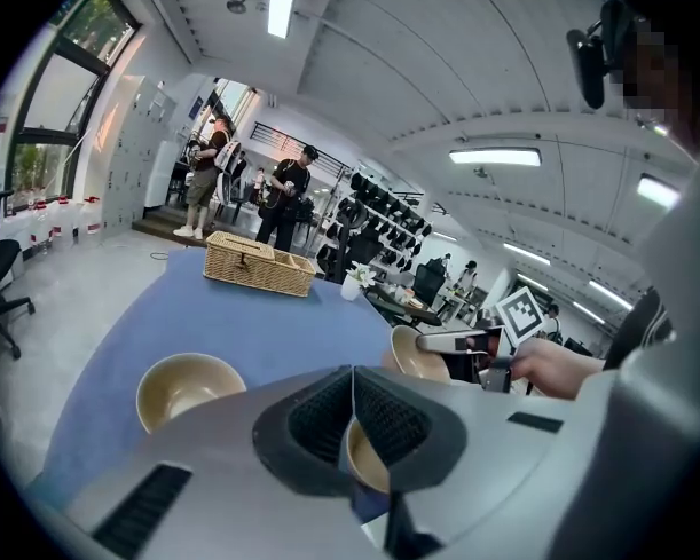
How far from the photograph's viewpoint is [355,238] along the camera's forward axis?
2.588 meters

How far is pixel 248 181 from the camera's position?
269.5 cm

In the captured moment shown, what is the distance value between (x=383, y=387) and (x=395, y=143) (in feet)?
12.316

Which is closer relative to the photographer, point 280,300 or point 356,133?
point 280,300

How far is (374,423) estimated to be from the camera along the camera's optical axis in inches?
3.08

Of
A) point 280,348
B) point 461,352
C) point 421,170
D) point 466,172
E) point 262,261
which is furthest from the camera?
point 421,170

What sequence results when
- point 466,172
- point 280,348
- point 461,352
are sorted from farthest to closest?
point 466,172
point 280,348
point 461,352

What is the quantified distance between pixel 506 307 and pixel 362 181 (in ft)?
9.039

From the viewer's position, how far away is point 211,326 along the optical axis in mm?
265

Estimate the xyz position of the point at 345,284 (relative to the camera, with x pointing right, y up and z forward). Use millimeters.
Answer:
(-18, -18, 669)

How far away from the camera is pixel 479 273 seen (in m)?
4.202

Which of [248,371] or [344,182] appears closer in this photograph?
[248,371]

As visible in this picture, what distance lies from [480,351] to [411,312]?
124.2 centimetres

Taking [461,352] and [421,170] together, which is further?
[421,170]

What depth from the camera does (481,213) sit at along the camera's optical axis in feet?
10.963

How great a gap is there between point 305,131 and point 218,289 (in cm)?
575.8

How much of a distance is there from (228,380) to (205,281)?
1.051 feet

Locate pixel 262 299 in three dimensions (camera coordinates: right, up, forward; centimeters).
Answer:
(-22.9, -5.2, 42.5)

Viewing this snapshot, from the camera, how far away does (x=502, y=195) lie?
2364mm

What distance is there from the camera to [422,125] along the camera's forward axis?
1985mm

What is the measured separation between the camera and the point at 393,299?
53.82 inches

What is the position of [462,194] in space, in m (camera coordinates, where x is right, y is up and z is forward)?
(2.531, 1.941, 3.247)

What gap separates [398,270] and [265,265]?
3.373 m
